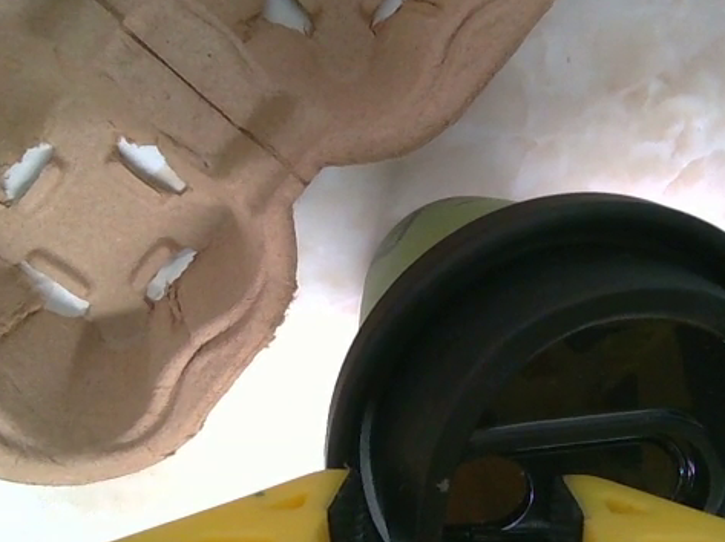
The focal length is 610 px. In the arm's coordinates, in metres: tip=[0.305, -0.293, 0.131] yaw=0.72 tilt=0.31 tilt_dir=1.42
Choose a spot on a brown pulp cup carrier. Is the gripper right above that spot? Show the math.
Brown pulp cup carrier: pixel (189, 62)
Spot straight below the gripper: (457, 501)
Gap right in the picture ≈ -0.044 m
Gap up in the picture ≈ 0.071 m
Picture right, in the arm's axes = (cos(yaw), sin(yaw)) = (cos(0.72), sin(0.72)) = (0.752, 0.659)
Picture up, in the arm's axes = (-sin(yaw), cos(yaw)) = (-0.659, 0.752)
Move = gap right × picture right + gap up × picture up = -0.044 × (0.752, 0.659) + 0.071 × (-0.659, 0.752) = (-0.080, 0.024) m
Goal = tip + move = (0.305, -0.293) + (-0.080, 0.024) = (0.225, -0.269) m
Length of the move = √((-0.080)² + 0.024²) = 0.084 m
Lined up (within 0.02 m)? 0.084 ≥ 0.02, so no
